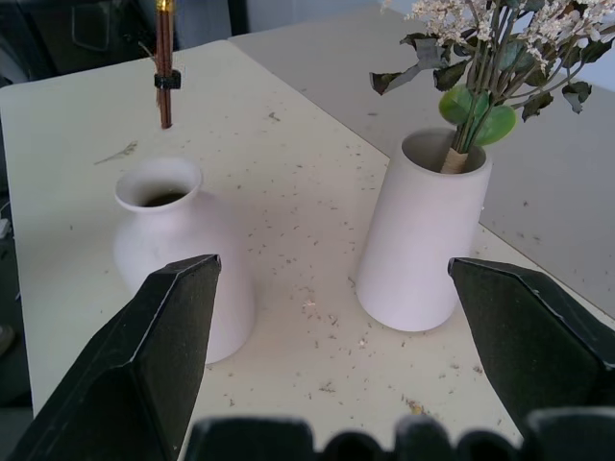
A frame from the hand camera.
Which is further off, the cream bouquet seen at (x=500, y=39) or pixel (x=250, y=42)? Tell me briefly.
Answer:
I'd go with pixel (x=250, y=42).
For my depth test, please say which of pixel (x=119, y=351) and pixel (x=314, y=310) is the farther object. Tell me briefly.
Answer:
Pixel (x=314, y=310) is the more distant one.
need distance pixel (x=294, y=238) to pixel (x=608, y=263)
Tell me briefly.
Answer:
Just about 0.291 m.
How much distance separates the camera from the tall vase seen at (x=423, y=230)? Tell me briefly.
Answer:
That's 0.232 m.
